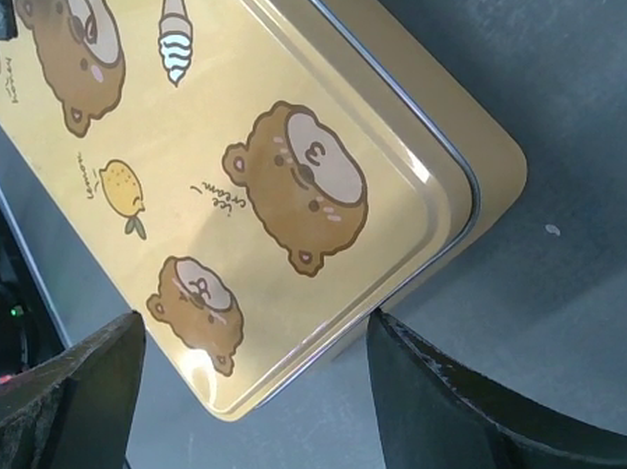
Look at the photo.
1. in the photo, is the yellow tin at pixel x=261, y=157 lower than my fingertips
No.
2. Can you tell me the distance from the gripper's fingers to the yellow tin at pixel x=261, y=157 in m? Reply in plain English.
Roughly 0.045 metres.
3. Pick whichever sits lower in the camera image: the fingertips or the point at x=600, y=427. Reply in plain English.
In the camera image, the point at x=600, y=427 appears lower than the fingertips.
